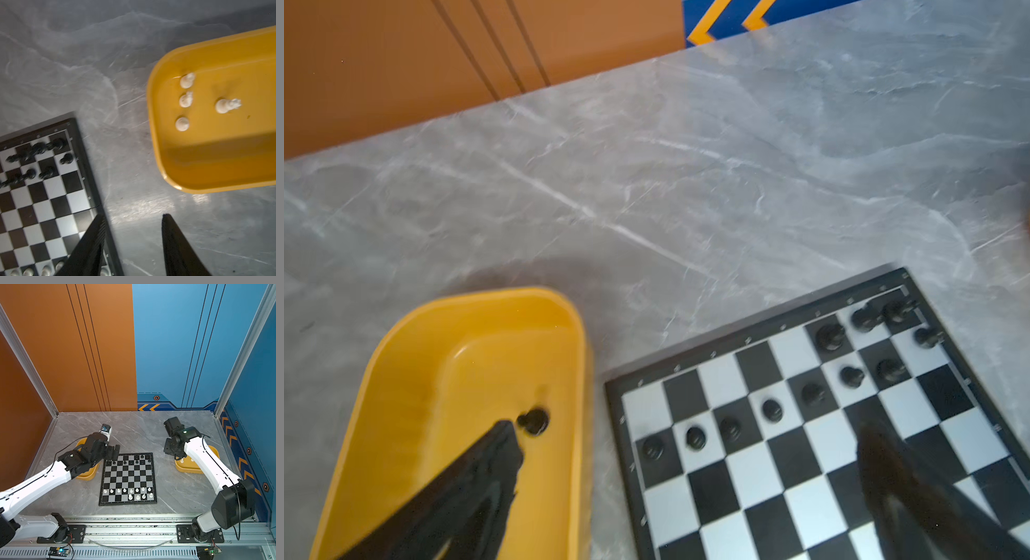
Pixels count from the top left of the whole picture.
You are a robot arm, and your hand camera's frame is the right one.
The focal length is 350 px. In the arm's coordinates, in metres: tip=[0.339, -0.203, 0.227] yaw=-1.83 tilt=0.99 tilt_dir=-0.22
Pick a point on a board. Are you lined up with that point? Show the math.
Board: pixel (748, 475)
Spot straight below the gripper: (700, 451)
Offset right in the image ≈ 0.035 m
Offset up in the image ≈ -0.014 m
Image right, in the arm's axes = (cos(yaw), sin(yaw)) = (cos(-1.83), sin(-1.83)) = (-0.256, -0.967)
Image up, in the arm's axes = (-sin(yaw), cos(yaw)) = (0.967, -0.256)
Move = offset right × image right + offset up × image up = 0.035 × (-0.256, -0.967) + (-0.014) × (0.967, -0.256) = (-0.022, -0.030) m
Target = tip + move = (0.339, -0.203) + (-0.022, -0.030) = (0.317, -0.233) m
Distance to move = √((-0.022)² + (-0.030)²) = 0.037 m
Lined up (within 0.02 m)? 0.037 ≥ 0.02, so no
